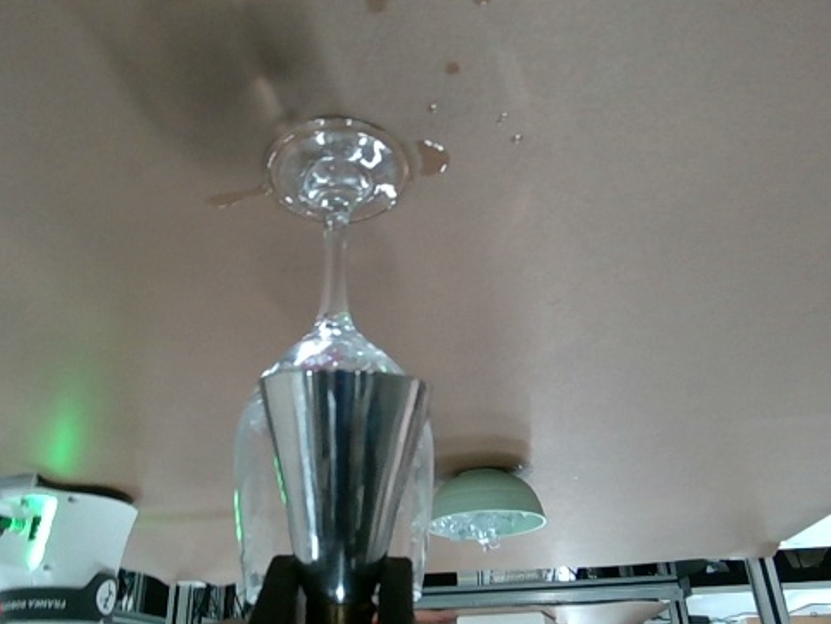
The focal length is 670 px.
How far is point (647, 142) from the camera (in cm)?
30.7
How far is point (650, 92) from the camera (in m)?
0.281
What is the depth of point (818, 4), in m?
0.246
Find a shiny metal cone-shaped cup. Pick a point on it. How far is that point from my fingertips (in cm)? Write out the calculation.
Where the fingertips would meet: at (339, 622), depth ≈ 16.4 cm
Shiny metal cone-shaped cup: at (347, 426), depth ≈ 13.8 cm
Forward = object depth - fingertip depth = 13.8 - 16.4 = -2.6 cm
Right of the fingertips ≈ 0.3 cm
Down from the fingertips ≈ -5.1 cm
Distance = √(forward² + right² + down²) = √((-2.6)² + 0.3² + (-5.1)²) = 5.7 cm
